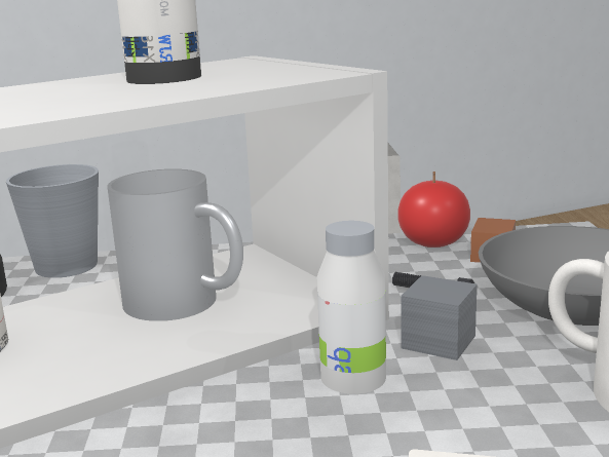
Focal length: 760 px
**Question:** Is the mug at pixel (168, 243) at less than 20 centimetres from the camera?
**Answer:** No.

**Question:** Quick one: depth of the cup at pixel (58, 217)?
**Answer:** 67.1 centimetres.

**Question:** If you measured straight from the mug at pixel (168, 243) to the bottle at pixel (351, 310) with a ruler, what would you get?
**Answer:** 15.8 centimetres.

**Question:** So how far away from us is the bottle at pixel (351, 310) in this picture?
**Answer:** 47.0 centimetres.

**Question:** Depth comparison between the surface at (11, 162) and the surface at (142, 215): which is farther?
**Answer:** The surface at (11, 162).

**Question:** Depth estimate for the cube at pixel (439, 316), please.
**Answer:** 52.2 centimetres.

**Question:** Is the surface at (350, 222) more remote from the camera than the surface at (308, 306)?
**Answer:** No.

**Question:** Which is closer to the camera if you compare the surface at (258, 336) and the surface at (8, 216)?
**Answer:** The surface at (258, 336).

